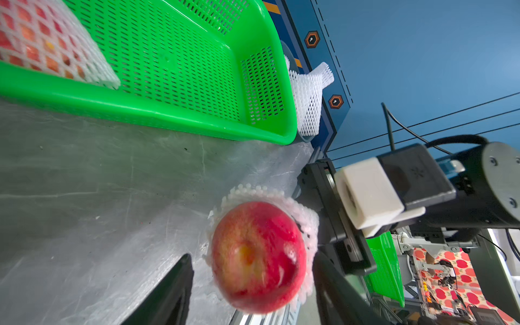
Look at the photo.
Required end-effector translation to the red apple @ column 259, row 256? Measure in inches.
Shift 0.1 inches to the right, 0.2 inches up and 0.0 inches forward.

